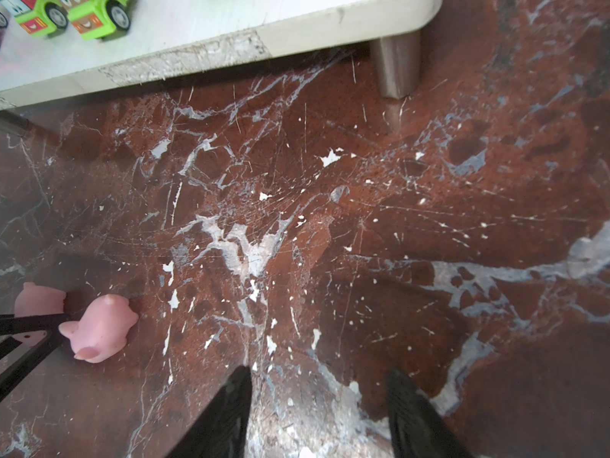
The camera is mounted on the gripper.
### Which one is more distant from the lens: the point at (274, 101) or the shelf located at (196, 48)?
The point at (274, 101), it's more distant.

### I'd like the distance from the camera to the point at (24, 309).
I'd estimate 21.2 cm.

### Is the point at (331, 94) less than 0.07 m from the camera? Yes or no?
no

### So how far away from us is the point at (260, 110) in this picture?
Its depth is about 19.2 cm.

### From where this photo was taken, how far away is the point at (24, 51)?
About 21.4 cm.

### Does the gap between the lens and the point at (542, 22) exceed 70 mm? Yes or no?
yes

